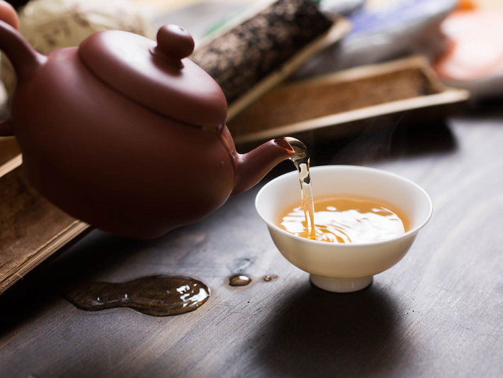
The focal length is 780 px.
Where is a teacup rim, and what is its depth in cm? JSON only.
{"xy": [347, 245], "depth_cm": 30.1}
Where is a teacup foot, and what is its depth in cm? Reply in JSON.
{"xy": [341, 284], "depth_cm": 33.1}
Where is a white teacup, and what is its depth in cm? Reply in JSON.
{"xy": [344, 256], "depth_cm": 30.4}
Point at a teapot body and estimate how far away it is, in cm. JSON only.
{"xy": [115, 154], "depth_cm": 26.8}
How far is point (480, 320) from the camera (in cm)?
31.8
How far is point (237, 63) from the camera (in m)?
0.45
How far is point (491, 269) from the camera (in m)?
0.35
